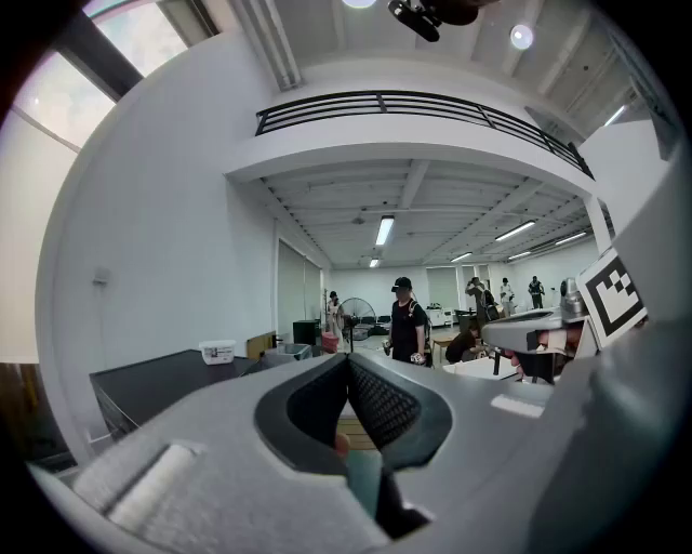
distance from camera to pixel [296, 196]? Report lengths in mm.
2198 mm, roughly.
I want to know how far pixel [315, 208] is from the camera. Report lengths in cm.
It's about 254.7 cm away.
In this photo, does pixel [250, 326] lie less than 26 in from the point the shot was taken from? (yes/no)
no
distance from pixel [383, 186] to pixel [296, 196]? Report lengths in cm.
approx 124.2 cm
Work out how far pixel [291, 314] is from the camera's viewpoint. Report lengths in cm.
Approximately 295.3 cm.
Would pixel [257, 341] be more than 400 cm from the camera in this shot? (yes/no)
no
